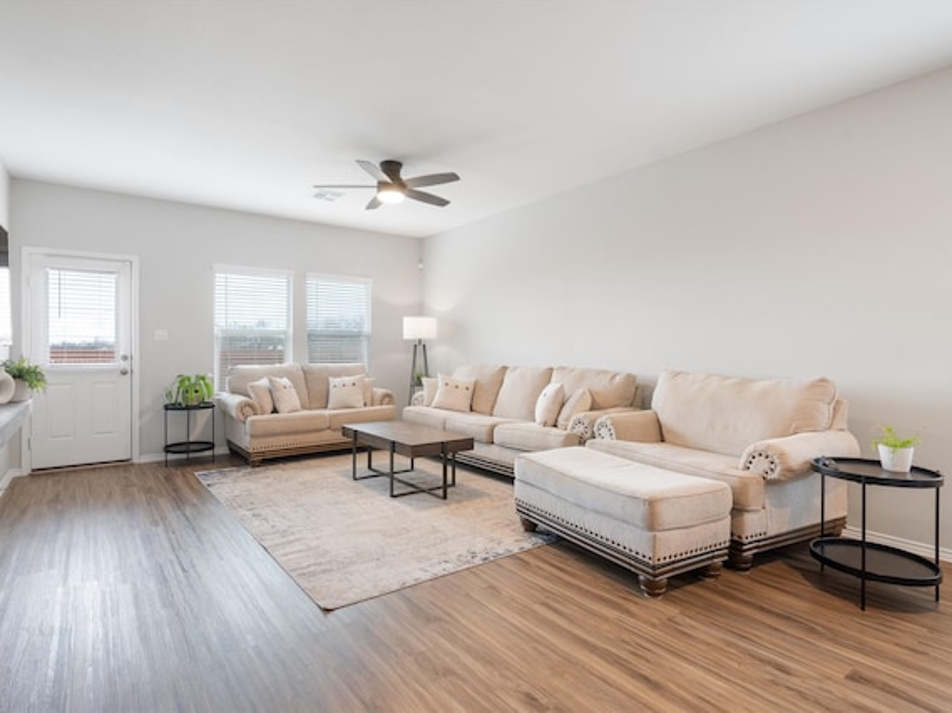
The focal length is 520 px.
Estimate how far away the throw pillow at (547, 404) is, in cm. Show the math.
Endpoints: (556, 382), (541, 426)
Actual span ~ 42.0 cm
Apparent span = sqrt((556 - 541)**2 + (426 - 382)**2) = 46 px
Distance from the camera = focal length * actual span / apparent span = 520 * 42.0 / 46 = 474.8 cm
